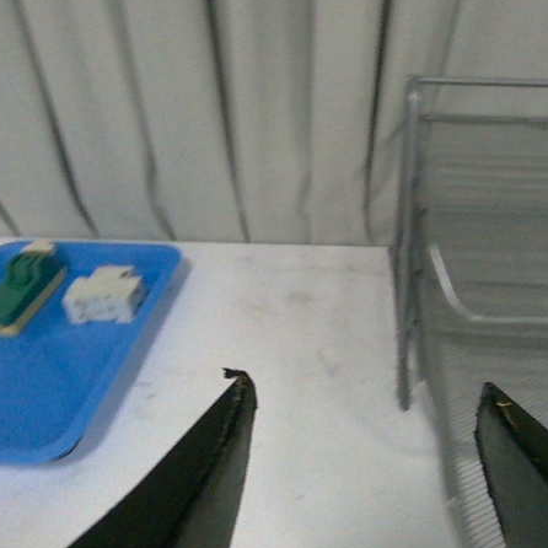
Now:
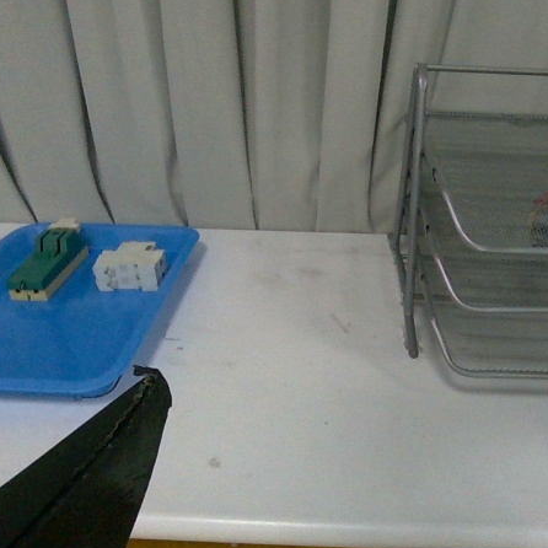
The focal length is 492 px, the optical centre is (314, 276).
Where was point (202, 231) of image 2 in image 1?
[187, 246]
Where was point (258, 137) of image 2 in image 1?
[242, 148]
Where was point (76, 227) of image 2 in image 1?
[50, 250]
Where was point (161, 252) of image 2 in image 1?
[137, 279]
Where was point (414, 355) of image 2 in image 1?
[405, 407]
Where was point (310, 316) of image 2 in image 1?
[294, 354]
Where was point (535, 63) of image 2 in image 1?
out of view
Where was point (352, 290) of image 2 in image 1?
[343, 321]
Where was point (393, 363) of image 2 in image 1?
[382, 416]
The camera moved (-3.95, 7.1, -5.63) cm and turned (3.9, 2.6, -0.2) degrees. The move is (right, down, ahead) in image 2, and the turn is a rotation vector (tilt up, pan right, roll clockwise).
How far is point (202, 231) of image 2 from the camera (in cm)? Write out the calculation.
Match in image 1: (187, 246)
Lens distortion: small
Corrected for the turn = (187, 246) rotated by (-3.9, -2.6, 0.2) degrees = (163, 279)
Shift in y = 279 − 231 = 48 px
Pixels from centre = 279 − 276 = 3 px
Depth = (focal length × move down − pixels from centre × move ahead) / shift = (492 × 7.1 − 3 × (-5.63)) / 48 = (3493.2 − (-16.89)) / 48 = 3510.09 / 48 = 73.1 cm
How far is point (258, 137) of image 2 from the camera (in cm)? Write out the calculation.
Match in image 1: (242, 148)
Lens distortion: small
Corrected for the turn = (242, 148) rotated by (-3.9, -2.6, 0.2) degrees = (221, 182)
Shift in y = 182 − 137 = 45 px
Pixels from centre = 182 − 276 = -94 px
Depth = (focal length × move down − pixels from centre × move ahead) / shift = (492 × 7.1 − (-94) × (-5.63)) / 45 = (3493.2 − 529.22) / 45 = 2963.98 / 45 = 65.9 cm
